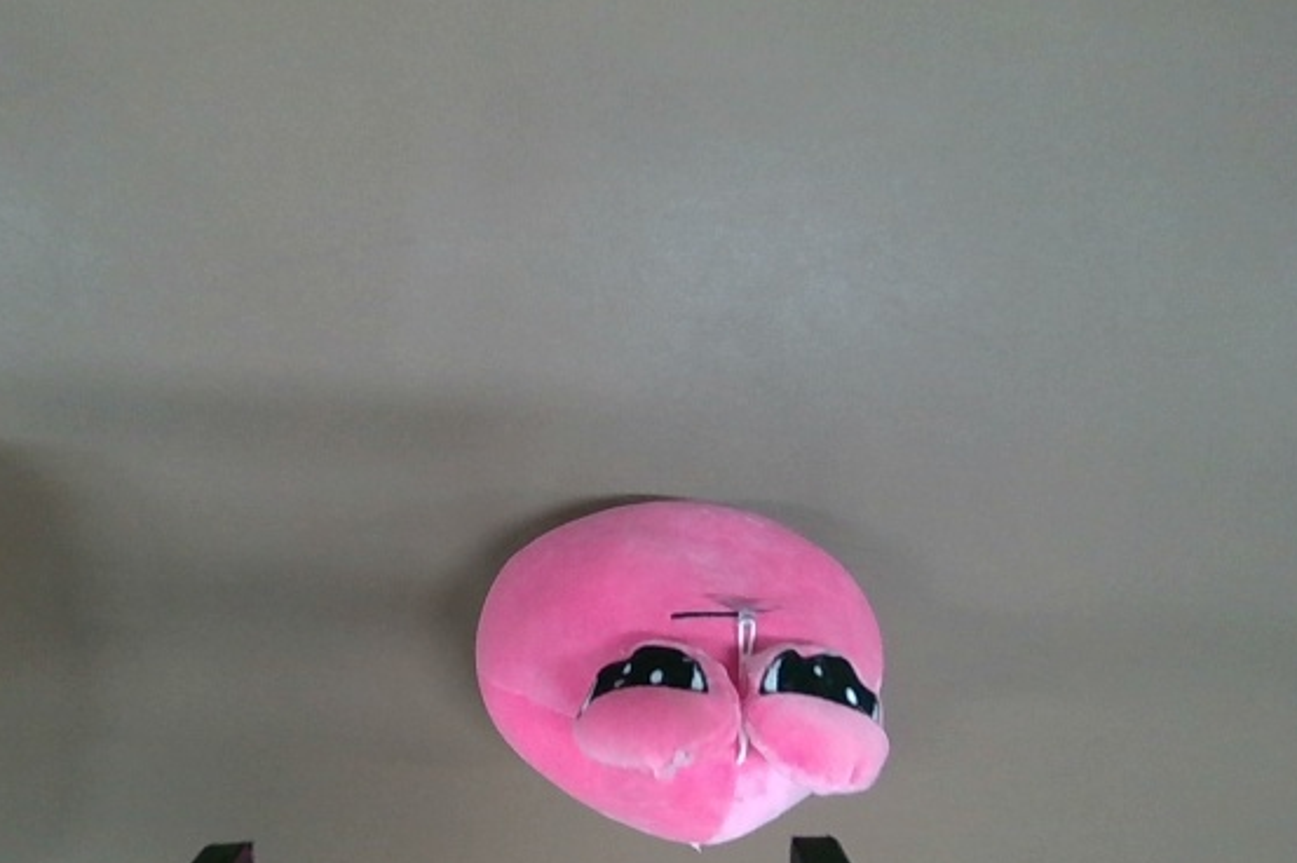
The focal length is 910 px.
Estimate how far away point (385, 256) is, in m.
0.460
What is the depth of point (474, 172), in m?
0.451
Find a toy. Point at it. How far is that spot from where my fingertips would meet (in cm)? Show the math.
Where the fingertips would meet: at (525, 852), depth: about 16.4 cm
Toy: at (681, 657), depth: about 33.8 cm
Ahead = object depth - fingertip depth = 33.8 - 16.4 = 17.4 cm
Right of the fingertips: about 4.7 cm
Down from the fingertips: about -0.9 cm
Distance = sqrt(ahead^2 + right^2 + down^2) = sqrt(17.4^2 + 4.7^2 + (-0.9)^2) = 18.0 cm
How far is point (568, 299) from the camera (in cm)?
46.4
